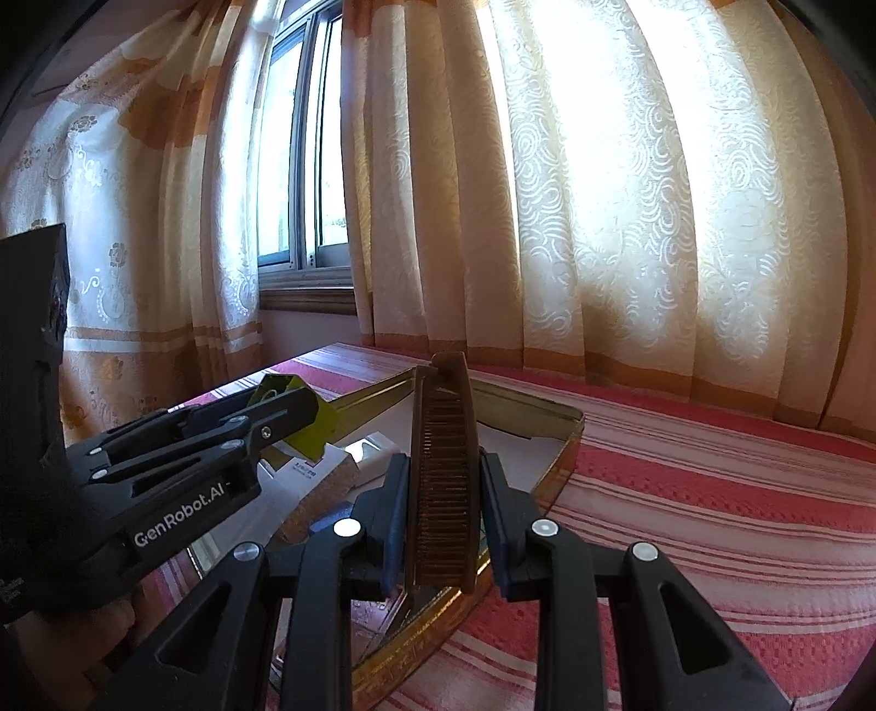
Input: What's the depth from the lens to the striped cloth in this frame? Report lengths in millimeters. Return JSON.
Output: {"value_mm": 271}
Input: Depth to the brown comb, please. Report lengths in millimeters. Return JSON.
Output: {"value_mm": 111}
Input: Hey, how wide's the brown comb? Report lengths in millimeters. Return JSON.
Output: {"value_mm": 23}
